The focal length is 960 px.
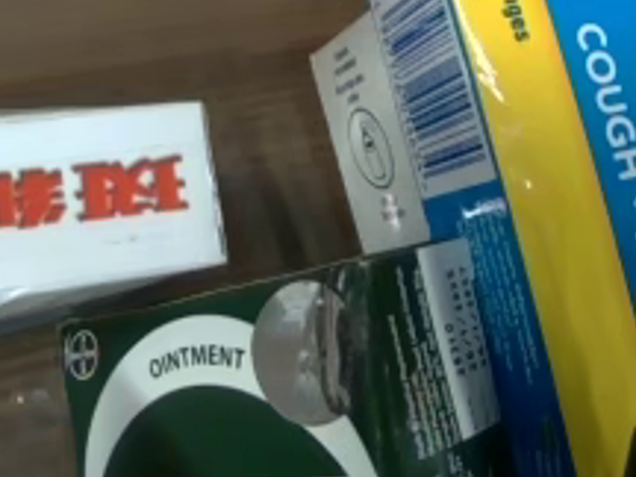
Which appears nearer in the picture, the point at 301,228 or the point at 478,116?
the point at 478,116

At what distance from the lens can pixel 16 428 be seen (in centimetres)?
16.8

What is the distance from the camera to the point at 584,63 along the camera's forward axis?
11.7 centimetres

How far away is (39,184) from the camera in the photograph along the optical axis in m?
0.118

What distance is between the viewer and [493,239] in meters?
0.120

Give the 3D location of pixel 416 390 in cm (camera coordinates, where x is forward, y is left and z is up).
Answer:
(11.8, -1.2, -1.8)

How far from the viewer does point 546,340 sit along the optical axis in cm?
11.6

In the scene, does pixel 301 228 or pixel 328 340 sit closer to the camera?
pixel 328 340

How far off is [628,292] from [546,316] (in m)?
0.010

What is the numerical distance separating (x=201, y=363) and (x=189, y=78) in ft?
0.256

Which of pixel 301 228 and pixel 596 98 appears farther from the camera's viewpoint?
pixel 301 228

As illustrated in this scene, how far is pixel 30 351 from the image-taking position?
0.556 ft

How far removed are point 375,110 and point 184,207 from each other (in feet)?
0.141

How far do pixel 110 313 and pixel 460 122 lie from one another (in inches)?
2.10

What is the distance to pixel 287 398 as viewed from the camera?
0.118 meters

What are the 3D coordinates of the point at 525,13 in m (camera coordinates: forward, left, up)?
(0.116, -0.025, 0.028)

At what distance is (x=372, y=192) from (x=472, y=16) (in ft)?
0.171

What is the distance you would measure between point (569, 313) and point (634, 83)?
30mm

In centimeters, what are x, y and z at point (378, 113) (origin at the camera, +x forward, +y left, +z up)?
(15.1, -0.9, 2.0)

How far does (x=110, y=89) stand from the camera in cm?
17.9

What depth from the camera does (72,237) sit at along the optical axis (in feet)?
0.390
